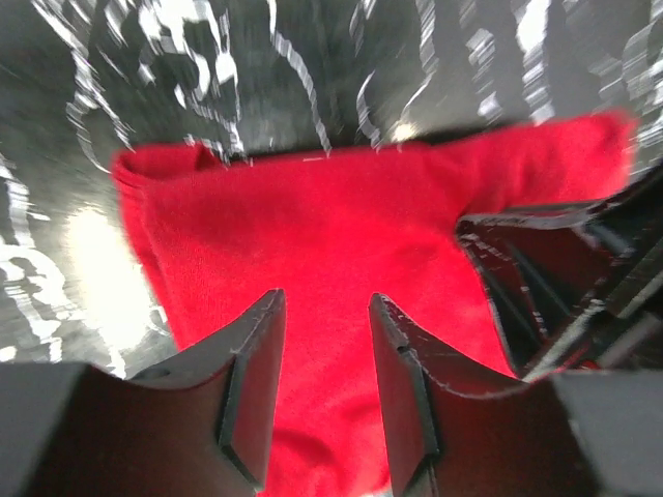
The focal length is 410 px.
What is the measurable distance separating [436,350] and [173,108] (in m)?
0.156

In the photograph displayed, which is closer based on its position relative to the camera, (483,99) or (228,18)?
(228,18)

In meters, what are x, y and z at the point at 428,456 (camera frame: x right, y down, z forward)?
(0.015, 0.032, 0.064)

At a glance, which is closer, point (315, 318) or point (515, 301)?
point (515, 301)

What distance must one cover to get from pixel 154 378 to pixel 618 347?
12.6cm

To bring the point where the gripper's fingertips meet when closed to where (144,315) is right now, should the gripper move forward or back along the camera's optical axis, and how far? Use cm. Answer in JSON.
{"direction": "forward", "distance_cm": 4.9}

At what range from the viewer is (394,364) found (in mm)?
97

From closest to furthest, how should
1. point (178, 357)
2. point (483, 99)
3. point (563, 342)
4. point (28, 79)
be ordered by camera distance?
point (178, 357) → point (563, 342) → point (28, 79) → point (483, 99)

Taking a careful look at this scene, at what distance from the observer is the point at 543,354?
0.463 ft

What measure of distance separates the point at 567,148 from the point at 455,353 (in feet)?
0.535

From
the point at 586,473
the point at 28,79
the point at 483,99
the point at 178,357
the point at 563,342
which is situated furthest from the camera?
the point at 483,99

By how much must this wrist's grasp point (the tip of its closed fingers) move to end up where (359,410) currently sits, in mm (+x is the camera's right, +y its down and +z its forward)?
(17, 68, 74)

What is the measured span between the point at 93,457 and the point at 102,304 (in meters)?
0.179

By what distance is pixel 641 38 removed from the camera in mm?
250

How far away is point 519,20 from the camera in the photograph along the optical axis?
0.221m

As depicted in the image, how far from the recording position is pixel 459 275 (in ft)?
0.709

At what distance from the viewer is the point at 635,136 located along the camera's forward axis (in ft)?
0.883

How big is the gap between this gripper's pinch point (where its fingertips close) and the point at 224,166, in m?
0.085

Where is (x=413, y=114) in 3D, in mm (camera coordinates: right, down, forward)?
(43, -74, 216)

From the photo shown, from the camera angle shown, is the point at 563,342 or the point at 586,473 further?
the point at 563,342

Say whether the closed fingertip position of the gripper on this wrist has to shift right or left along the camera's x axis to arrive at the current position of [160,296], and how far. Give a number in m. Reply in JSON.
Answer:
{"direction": "left", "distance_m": 0.081}

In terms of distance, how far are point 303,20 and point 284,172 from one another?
72mm

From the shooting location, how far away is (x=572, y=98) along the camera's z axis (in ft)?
0.805

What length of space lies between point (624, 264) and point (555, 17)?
19.0 centimetres

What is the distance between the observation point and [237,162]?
19.4cm

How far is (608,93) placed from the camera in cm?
25.3

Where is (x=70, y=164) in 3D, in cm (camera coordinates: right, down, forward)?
(-11.3, -3.8, 17.2)
